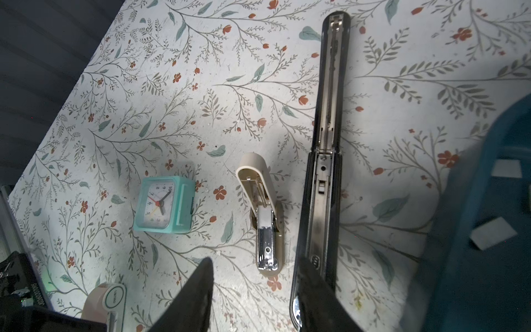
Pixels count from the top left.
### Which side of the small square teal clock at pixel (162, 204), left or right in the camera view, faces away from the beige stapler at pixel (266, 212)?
left

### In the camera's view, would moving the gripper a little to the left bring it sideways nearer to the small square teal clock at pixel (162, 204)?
yes

